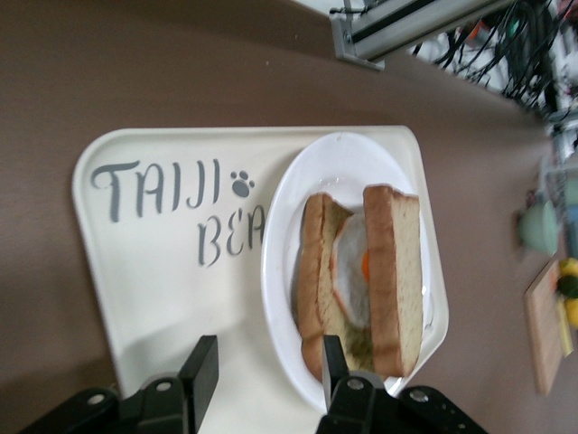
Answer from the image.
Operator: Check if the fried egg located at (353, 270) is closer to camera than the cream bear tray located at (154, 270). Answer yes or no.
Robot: No
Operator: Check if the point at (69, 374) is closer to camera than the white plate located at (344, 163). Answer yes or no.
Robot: Yes
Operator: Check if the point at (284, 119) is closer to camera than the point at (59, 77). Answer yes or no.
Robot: No
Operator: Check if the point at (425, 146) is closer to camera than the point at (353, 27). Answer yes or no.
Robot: No
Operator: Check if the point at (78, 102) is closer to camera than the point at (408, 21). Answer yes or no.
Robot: Yes
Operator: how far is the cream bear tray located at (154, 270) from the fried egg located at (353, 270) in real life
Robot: 5.5 inches
